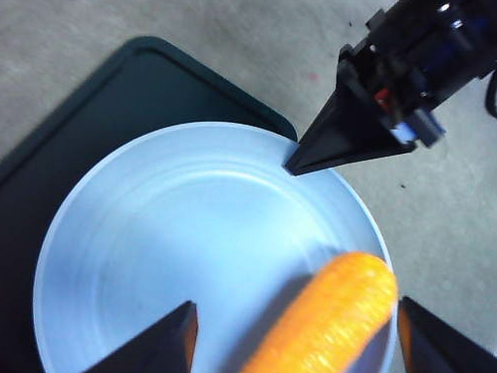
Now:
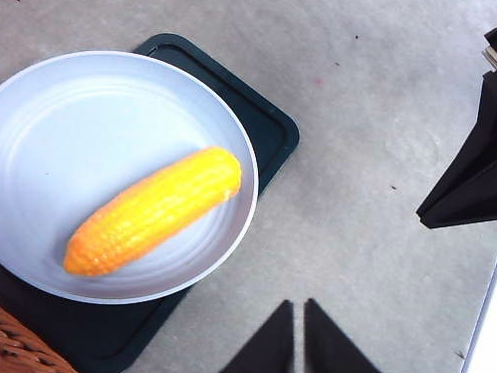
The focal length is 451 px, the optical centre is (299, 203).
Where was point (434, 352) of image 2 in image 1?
hidden
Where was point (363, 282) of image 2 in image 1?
hidden
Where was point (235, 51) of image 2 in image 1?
[220, 50]
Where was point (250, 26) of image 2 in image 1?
[235, 21]
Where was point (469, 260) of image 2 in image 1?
[489, 259]
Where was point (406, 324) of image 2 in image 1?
hidden
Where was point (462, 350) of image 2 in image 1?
hidden
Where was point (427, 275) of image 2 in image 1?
[446, 280]
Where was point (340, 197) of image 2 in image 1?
hidden
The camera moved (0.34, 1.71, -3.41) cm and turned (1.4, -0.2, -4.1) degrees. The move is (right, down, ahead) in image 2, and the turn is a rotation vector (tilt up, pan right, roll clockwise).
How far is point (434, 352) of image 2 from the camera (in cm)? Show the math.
Same point in image 1: hidden, so can't triangulate
Estimated depth ~ 39.4 cm
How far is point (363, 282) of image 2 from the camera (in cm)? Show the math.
Same point in image 1: hidden, so can't triangulate
Estimated depth ~ 39.7 cm
